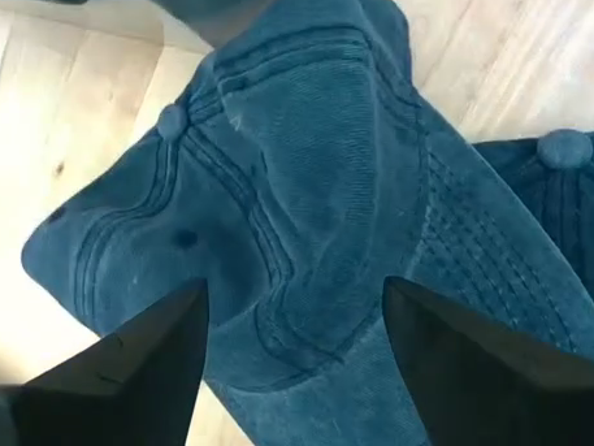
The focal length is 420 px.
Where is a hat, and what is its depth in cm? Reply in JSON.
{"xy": [302, 187], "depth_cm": 13.8}
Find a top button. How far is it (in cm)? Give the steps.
Position in the image: (564, 147)
Edges: (565, 130), (565, 168)
Apparent span = 168 − 130 = 38 px
Physical span ≈ 1.4 cm
Distance from the camera = focal length × physical span ÷ apparent span = 420 × 1.4 ÷ 38 = 15.5 cm
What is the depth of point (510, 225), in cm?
14.2
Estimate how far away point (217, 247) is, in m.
0.159
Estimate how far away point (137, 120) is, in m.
0.218
